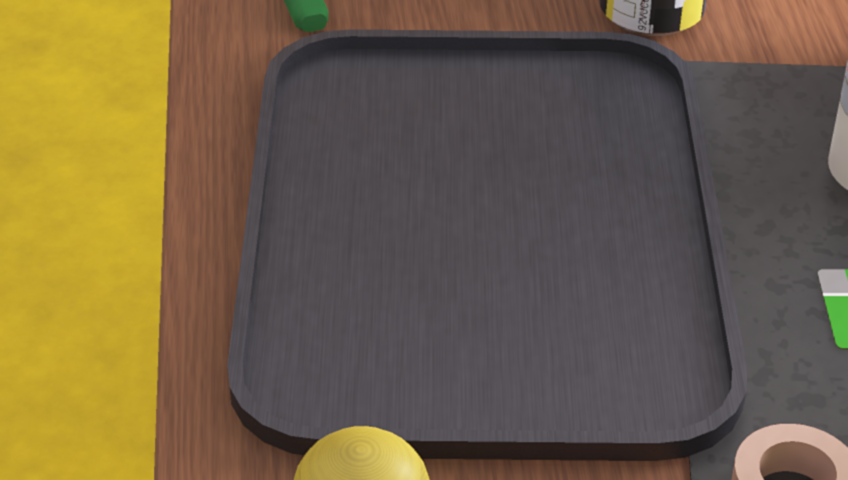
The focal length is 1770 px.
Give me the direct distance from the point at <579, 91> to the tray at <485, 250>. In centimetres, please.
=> ~14.1 centimetres
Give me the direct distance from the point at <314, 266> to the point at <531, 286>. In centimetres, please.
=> ~10.5 centimetres
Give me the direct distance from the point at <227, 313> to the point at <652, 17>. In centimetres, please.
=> ~31.5 centimetres
